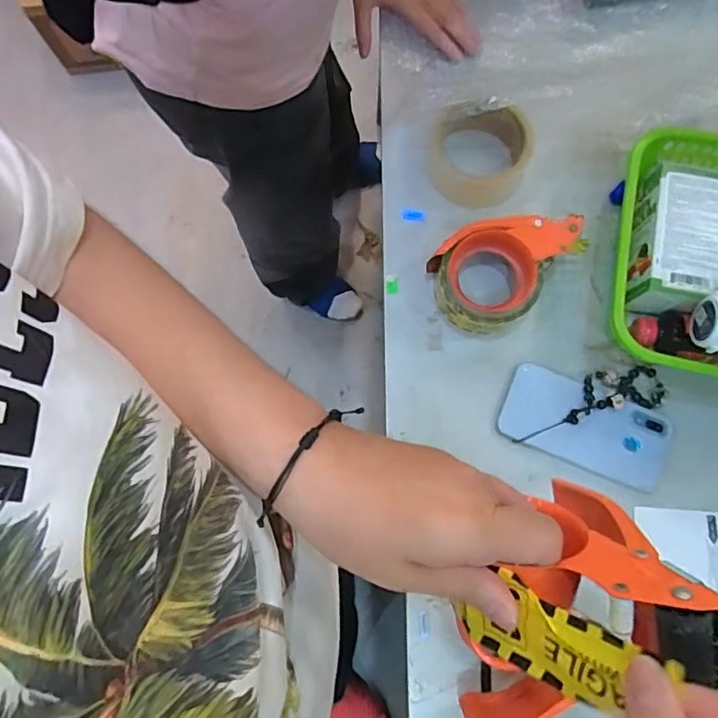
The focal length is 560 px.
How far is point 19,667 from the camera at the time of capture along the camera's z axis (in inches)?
5.82

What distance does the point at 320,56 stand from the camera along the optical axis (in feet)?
1.772

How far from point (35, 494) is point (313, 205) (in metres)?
0.674

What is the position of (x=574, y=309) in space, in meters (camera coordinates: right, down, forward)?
(0.217, -0.050, 0.561)

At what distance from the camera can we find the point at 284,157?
2.092 feet

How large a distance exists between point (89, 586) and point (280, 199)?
643 millimetres

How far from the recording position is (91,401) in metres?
0.184

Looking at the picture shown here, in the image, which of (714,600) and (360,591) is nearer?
(714,600)

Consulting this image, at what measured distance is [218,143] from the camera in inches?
23.40

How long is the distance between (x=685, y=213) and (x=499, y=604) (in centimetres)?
42.0

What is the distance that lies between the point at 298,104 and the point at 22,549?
514mm

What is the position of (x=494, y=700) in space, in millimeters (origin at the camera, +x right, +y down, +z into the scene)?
(118, 298, 485)

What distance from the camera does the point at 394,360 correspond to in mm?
555

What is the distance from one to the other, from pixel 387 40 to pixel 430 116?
0.126 m

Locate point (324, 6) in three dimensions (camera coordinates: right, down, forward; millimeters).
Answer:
(-31, -319, 504)

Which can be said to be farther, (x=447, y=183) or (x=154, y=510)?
(x=447, y=183)

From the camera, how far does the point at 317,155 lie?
669mm

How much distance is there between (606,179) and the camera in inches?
22.72

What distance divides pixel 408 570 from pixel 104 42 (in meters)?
0.500

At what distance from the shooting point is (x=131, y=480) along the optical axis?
0.186 m

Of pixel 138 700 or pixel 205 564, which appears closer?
pixel 138 700

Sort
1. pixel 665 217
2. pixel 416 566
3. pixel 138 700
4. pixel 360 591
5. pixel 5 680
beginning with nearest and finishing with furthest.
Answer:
pixel 5 680 → pixel 138 700 → pixel 416 566 → pixel 665 217 → pixel 360 591

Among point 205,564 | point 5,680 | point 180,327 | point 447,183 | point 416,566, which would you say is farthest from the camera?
point 447,183
